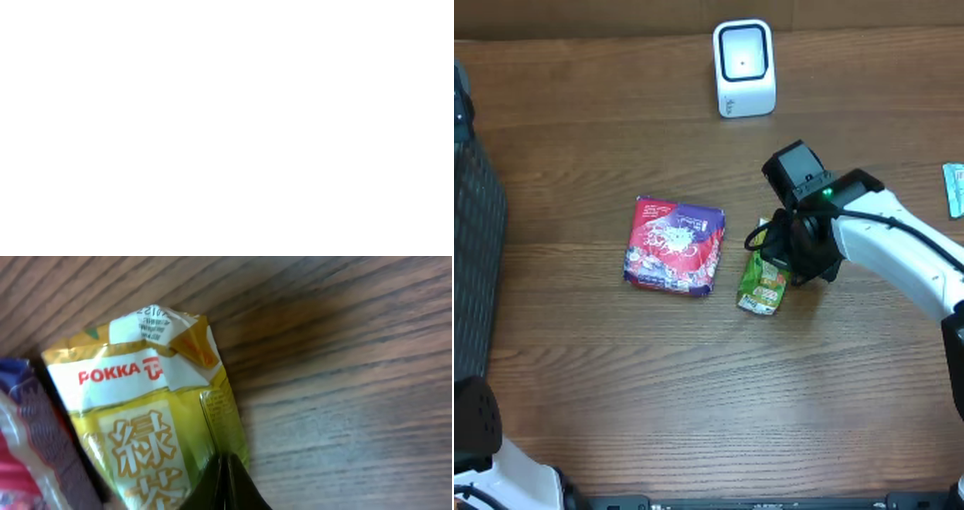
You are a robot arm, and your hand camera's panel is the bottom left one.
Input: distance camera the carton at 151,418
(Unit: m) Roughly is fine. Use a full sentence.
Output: The camera sees the carton at 151,418 at a depth of 0.09 meters.
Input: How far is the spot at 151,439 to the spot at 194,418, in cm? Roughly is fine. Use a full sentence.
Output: The Euclidean distance from the spot at 151,439 to the spot at 194,418 measures 2 centimeters.
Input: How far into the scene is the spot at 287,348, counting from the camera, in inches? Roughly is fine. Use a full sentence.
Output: The spot at 287,348 has a depth from the camera of 4 inches.
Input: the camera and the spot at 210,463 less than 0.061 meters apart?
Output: no
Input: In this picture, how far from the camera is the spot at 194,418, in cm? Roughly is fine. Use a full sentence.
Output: From the lens, the spot at 194,418 is about 9 centimeters away.
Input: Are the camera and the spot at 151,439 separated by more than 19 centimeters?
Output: no
